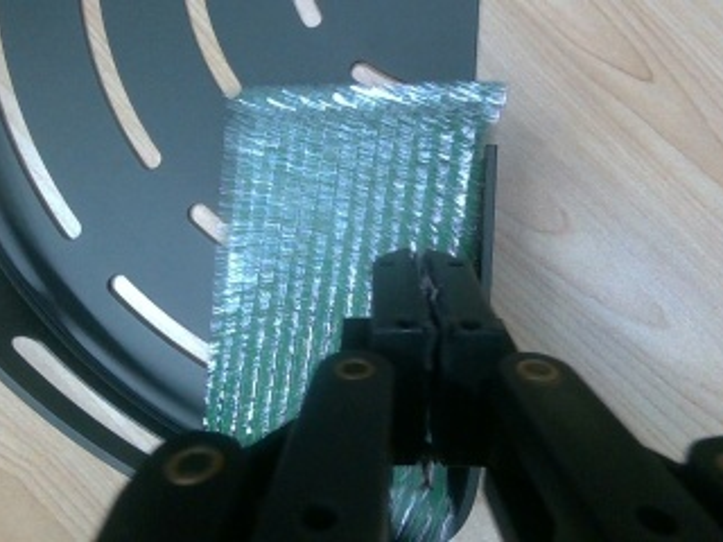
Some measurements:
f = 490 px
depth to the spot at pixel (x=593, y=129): 18.2 centimeters
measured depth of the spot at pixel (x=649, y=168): 18.1 centimeters
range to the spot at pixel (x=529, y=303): 18.1 centimeters
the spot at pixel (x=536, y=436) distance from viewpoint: 5.9 centimeters
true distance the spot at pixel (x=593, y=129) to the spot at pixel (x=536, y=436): 15.8 centimeters
